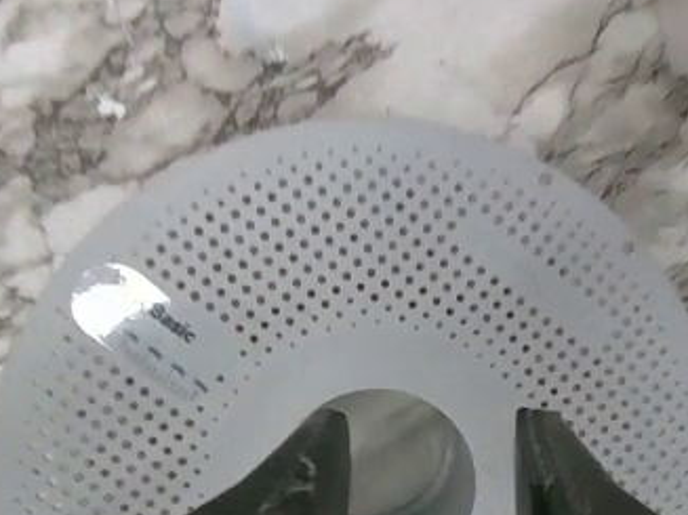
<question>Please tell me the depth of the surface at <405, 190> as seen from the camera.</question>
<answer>Approx. 0.243 meters</answer>
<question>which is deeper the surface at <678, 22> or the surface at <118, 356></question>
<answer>The surface at <678, 22></answer>
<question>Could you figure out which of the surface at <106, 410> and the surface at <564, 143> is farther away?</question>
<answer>The surface at <564, 143></answer>
